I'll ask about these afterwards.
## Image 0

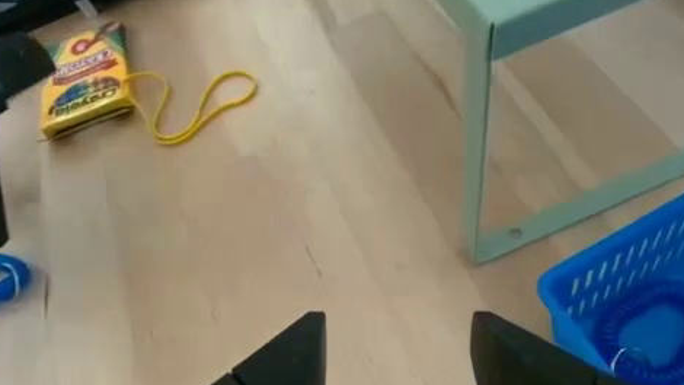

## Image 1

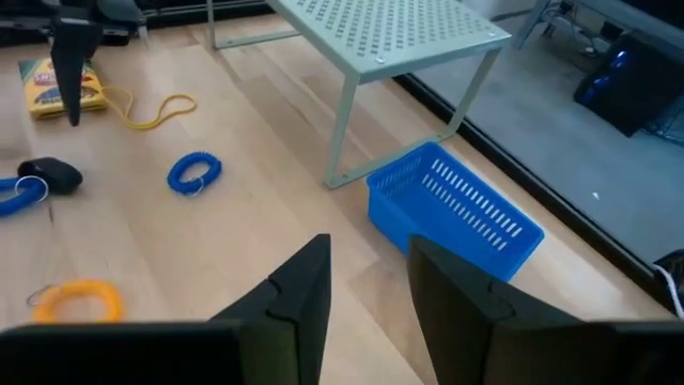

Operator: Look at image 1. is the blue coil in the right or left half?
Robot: Left.
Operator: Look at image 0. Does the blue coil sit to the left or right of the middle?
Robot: Right.
